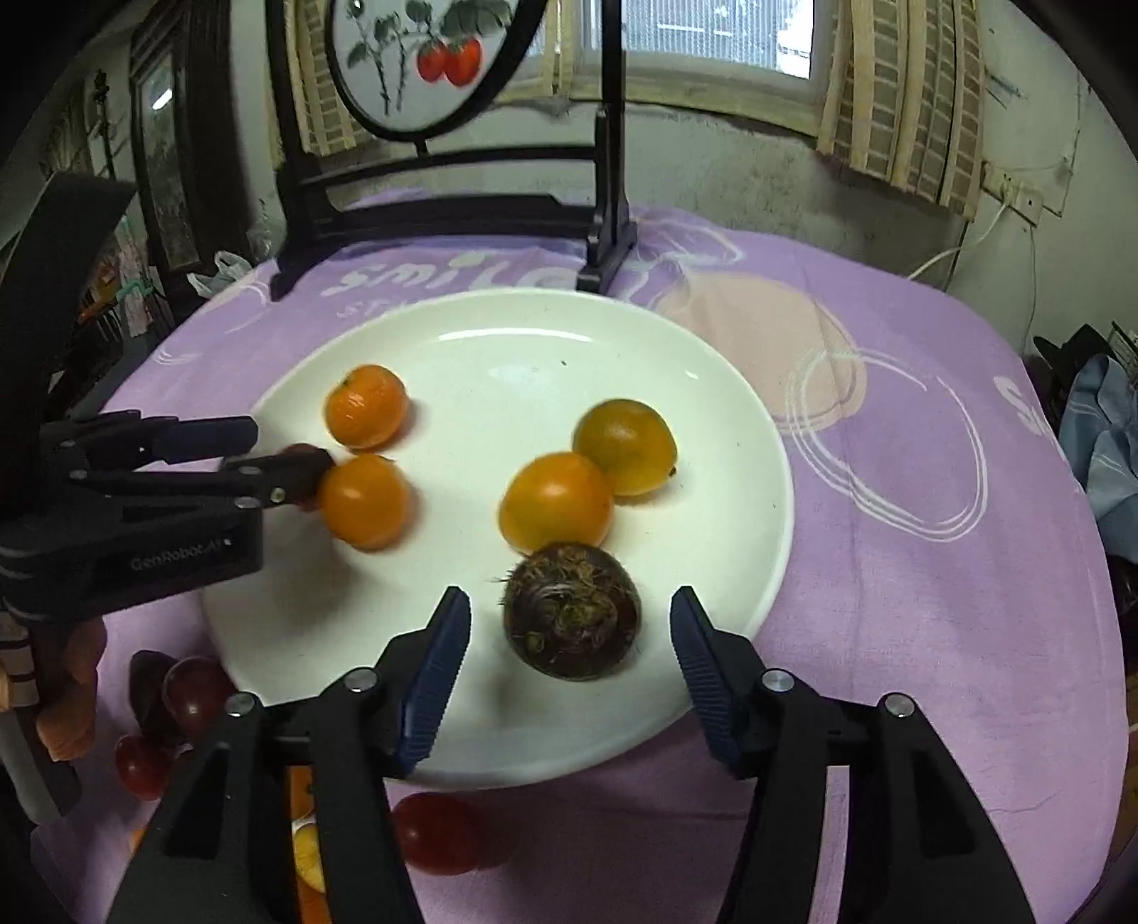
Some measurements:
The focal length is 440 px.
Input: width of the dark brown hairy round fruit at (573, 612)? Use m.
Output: 0.042 m.
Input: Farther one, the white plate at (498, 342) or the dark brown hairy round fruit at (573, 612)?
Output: The white plate.
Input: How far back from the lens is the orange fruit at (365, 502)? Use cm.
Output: 15.2 cm.
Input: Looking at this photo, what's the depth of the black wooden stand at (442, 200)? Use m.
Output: 0.328 m.
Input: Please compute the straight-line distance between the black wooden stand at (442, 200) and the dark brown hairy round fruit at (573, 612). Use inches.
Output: 15.0 in.
